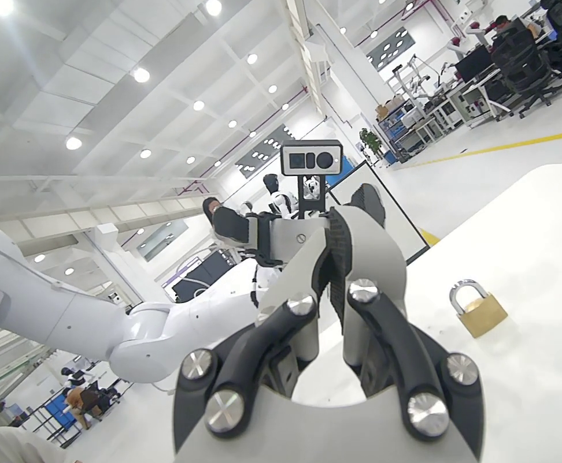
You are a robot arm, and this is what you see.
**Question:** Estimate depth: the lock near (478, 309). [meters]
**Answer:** 0.3 metres

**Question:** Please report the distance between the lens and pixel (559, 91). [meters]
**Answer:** 3.0 metres

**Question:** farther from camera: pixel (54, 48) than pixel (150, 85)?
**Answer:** No

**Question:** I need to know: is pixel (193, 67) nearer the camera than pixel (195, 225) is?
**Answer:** Yes

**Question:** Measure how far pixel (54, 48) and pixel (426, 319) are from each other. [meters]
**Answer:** 4.1 metres

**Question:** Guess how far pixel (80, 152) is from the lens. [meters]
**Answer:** 4.4 metres

